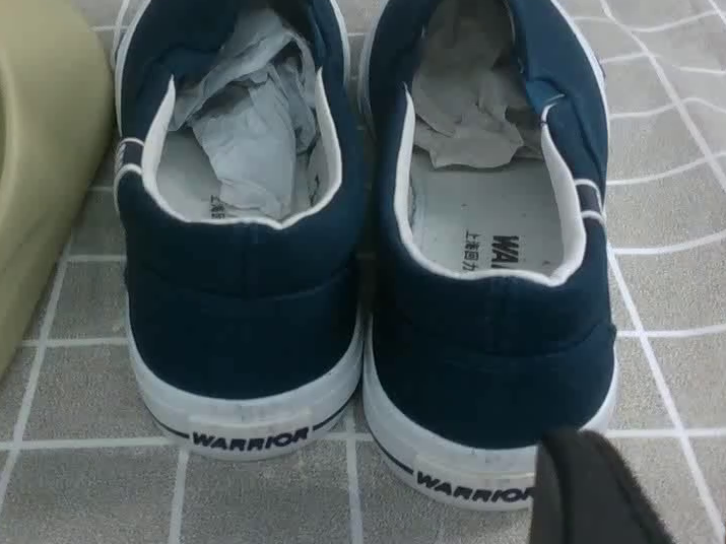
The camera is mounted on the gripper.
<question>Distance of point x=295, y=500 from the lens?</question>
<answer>0.252 m</answer>
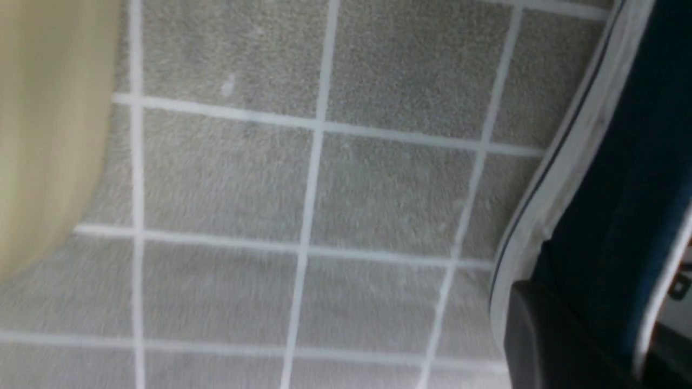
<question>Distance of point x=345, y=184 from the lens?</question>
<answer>0.151 m</answer>
